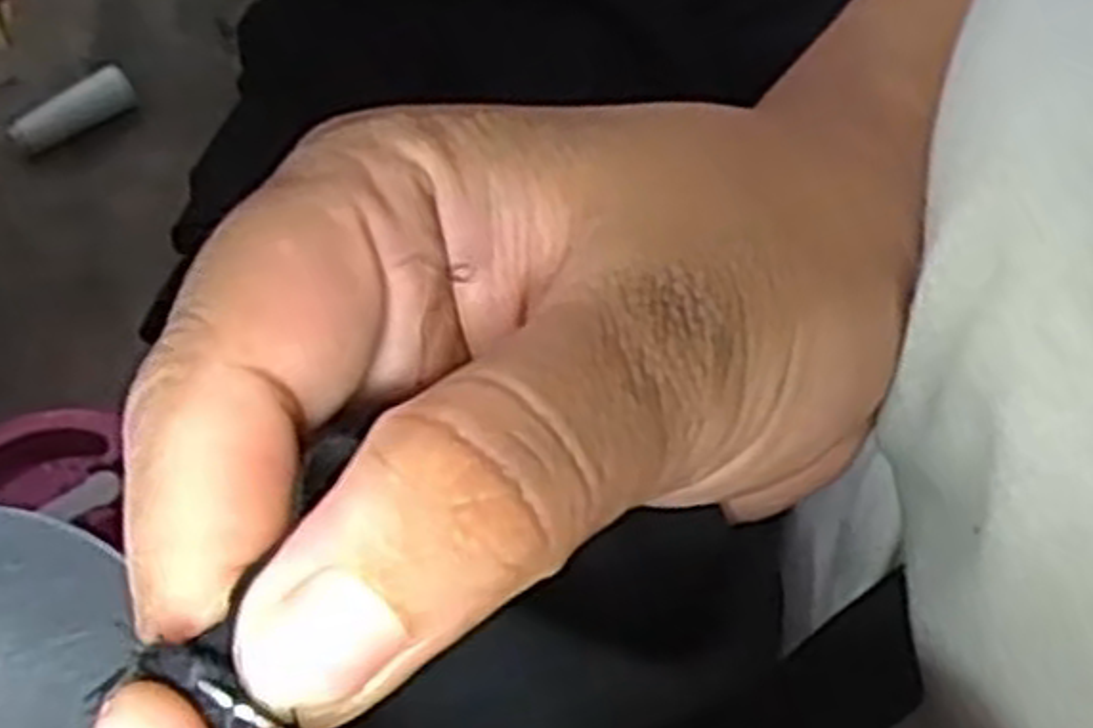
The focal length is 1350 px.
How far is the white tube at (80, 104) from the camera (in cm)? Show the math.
Opposite edges: (10, 139), (129, 80)
Real span ≈ 13.0 cm
Span in the image = sqrt((129 - 10)^2 + (139 - 80)^2) = 133 px
Distance = focal length * real span / span in the image = 1350 * 13.0 / 133 = 132.0 cm
